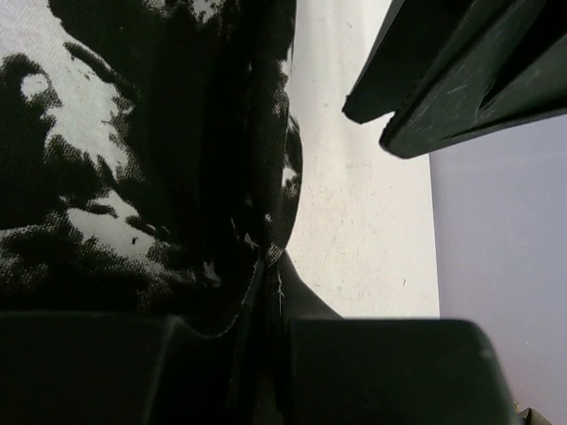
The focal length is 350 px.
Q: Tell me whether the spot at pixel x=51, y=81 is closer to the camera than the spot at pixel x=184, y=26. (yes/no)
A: yes
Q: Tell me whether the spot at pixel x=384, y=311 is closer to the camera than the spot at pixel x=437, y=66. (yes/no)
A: no
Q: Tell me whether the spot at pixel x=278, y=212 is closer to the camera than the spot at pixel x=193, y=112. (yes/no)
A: yes
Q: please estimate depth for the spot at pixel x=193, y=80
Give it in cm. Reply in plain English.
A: The camera is 18.4 centimetres from the spot at pixel x=193, y=80.
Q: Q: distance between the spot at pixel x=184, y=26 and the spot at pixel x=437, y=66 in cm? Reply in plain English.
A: That's roughly 13.4 centimetres.
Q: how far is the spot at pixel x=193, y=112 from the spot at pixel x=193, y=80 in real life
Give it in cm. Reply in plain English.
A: approx 1.8 centimetres
